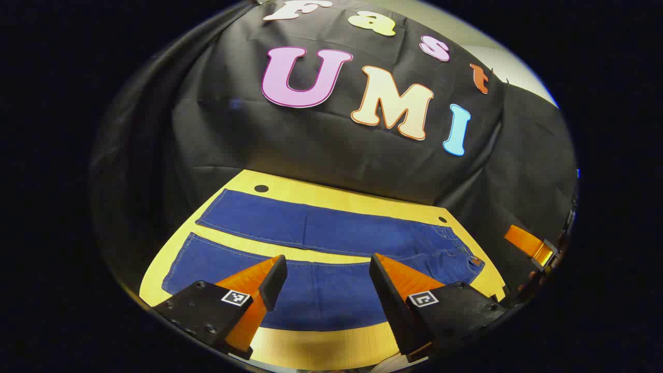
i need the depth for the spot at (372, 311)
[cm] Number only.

20.9

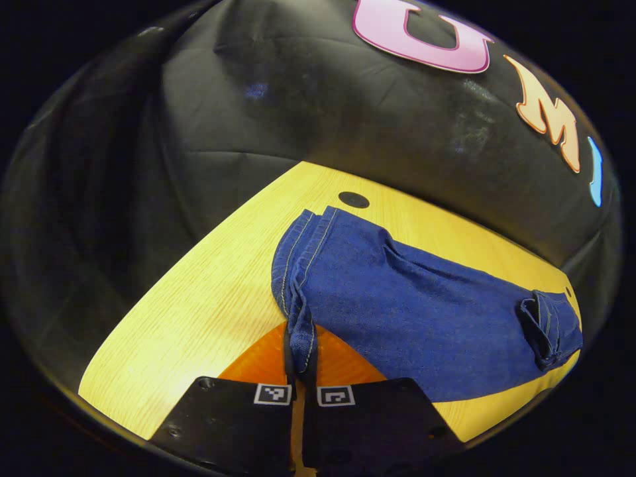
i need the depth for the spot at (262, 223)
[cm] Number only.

24.2

